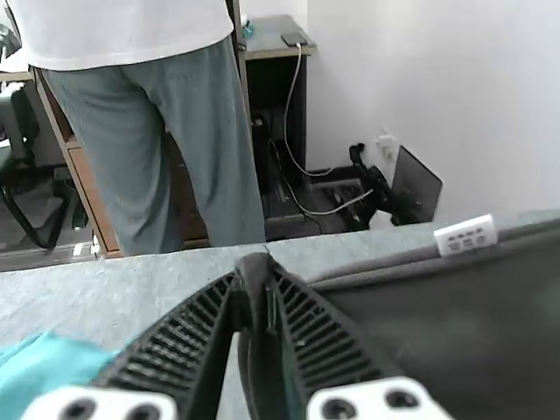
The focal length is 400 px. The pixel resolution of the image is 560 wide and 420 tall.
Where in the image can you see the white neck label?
(464, 234)

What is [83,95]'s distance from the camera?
741 mm

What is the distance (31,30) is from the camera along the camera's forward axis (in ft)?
2.170

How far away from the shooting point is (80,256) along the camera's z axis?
1507 millimetres

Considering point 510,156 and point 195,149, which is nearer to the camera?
point 195,149

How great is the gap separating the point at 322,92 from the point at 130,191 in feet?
3.618

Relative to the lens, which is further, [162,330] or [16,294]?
[16,294]

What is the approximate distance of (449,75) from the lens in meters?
1.112

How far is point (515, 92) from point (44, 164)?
165.3 cm

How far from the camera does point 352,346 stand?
91 millimetres

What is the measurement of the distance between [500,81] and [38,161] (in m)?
1.634

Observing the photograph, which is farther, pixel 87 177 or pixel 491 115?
pixel 87 177

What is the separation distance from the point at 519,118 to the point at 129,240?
3.097ft

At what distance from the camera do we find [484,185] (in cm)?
105.2

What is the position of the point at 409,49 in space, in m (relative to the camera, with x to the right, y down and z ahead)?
(0.443, -0.501, 1.279)

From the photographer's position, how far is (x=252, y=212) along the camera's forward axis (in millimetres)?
1034

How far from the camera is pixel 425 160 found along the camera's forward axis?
1.306 m

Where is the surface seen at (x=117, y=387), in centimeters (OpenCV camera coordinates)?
(-3.0, 3.5, 7.8)
